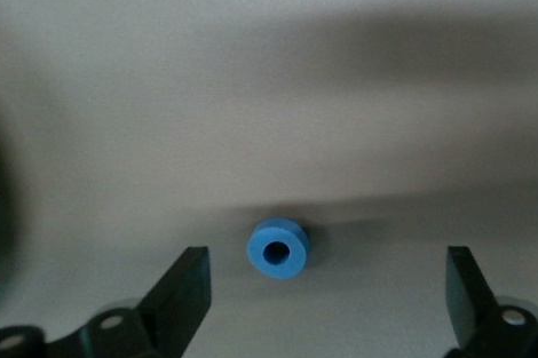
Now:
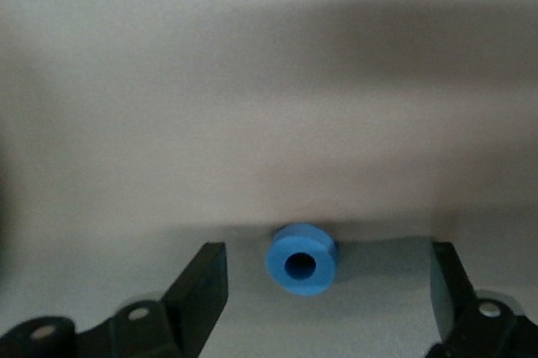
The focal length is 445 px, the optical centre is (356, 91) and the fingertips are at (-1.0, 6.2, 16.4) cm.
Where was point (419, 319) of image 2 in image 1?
[381, 297]
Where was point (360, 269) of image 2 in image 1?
[328, 254]
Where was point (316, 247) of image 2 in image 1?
[289, 237]
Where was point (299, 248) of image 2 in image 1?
[275, 238]
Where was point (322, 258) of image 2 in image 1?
[295, 246]
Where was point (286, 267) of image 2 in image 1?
[264, 254]
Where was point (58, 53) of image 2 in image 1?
[69, 66]
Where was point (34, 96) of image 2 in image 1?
[47, 107]
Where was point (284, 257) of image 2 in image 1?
[262, 246]
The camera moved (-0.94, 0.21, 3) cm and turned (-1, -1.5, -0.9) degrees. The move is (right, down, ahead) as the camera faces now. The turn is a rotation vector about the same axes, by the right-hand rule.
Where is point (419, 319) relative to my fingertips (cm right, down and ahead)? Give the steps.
Same point in image 1: (381, 297)
Lens distortion: small
Corrected for the turn = (381, 297) rotated by (1, 1.5, 0.9) degrees = (389, 288)
Shift in y = 288 - 319 = -31 px
Pixels from centre = 288 - 91 = 197 px
Depth = (focal length * move down - pixels from centre * move ahead) / shift = (445 * 0.21 - 197 * 3) / (-31) = (93.45 - 591) / (-31) = -497.55 / (-31) = 16.1 cm
Right of the camera = (x - centre x) * depth / focal length = (419 - 356) * 16.1 / 445 = 2.3 cm
Down from the camera = (y - centre y) * depth / focal length = (319 - 91) * 16.1 / 445 = 8.2 cm
From the fingertips = (right, down, depth) - fingertips = (2.3, 8.2, 16.1) - (-1.0, 6.2, 16.4) = (3.3, 2.0, -0.3) cm
Between the fingers? no
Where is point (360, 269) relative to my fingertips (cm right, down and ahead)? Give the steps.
Same point in image 1: (328, 254)
Lens distortion: small
Corrected for the turn = (328, 254) rotated by (1, 1.5, 0.9) degrees = (337, 245)
Shift in y = 245 - 269 = -24 px
Pixels from centre = 245 - 91 = 154 px
Depth = (focal length * move down - pixels from centre * move ahead) / shift = (445 * 0.21 - 154 * 3) / (-24) = (93.45 - 462) / (-24) = -368.55 / (-24) = 15.4 cm
Right of the camera = (x - centre x) * depth / focal length = (360 - 356) * 15.4 / 445 = 0.1 cm
Down from the camera = (y - centre y) * depth / focal length = (269 - 91) * 15.4 / 445 = 6.2 cm
From the fingertips = (right, down, depth) - fingertips = (0.1, 6.2, 15.4) - (-1.0, 6.2, 16.4) = (1.1, 0.0, -1.0) cm
Between the fingers? yes
